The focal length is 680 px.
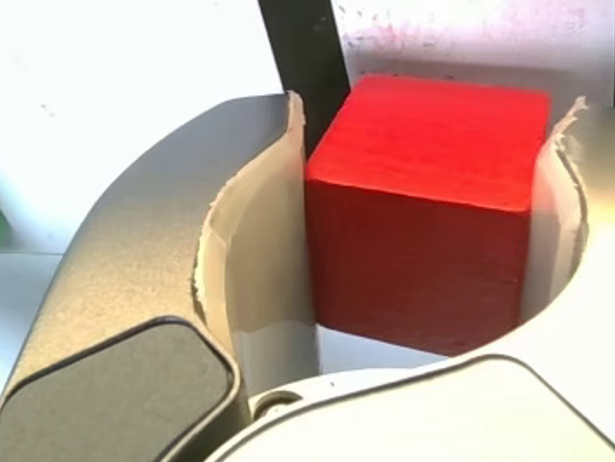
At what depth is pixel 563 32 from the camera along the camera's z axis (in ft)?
0.476

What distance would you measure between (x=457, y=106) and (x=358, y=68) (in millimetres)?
38

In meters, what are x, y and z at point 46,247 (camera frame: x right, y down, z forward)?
(-0.095, 0.006, 0.248)

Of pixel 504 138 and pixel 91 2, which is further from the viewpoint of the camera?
pixel 91 2

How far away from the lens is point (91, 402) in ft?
0.228

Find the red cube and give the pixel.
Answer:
(424, 205)

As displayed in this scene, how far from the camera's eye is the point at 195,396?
68mm

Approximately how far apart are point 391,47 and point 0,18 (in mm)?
109

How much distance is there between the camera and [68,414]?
0.225 ft

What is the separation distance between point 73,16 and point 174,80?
3.1 cm

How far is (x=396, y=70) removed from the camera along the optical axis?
162 mm

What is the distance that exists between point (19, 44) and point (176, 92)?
0.048 m

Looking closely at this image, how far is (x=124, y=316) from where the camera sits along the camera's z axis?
77 millimetres

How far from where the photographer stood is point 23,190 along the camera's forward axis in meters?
0.230

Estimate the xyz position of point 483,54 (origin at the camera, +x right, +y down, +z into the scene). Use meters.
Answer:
(0.041, -0.041, 0.154)

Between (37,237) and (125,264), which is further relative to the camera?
(37,237)

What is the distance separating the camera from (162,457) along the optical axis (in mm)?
64

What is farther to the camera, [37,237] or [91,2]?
[37,237]
